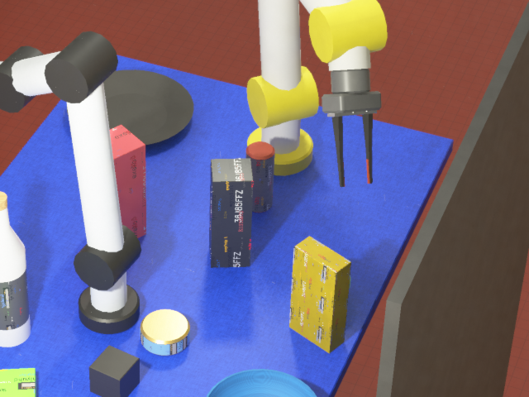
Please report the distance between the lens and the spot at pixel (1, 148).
Approximately 495cm
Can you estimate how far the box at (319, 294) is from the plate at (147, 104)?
Approximately 75cm
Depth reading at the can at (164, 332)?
Approximately 301cm
